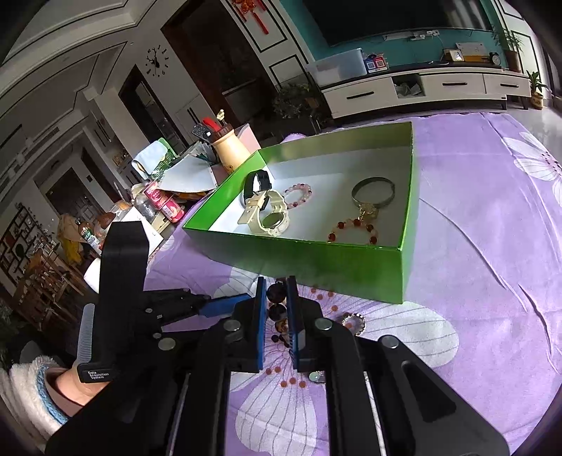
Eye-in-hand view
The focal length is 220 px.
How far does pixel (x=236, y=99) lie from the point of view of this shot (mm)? 2809 mm, roughly.
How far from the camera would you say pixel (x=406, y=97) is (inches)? Roughly 49.1 in.
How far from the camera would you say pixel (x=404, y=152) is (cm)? It's about 24.2 cm away.
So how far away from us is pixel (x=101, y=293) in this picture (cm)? Its depth is about 8.4 cm.
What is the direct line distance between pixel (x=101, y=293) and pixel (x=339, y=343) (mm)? Looks like 119 mm.
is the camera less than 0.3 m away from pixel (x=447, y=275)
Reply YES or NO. YES
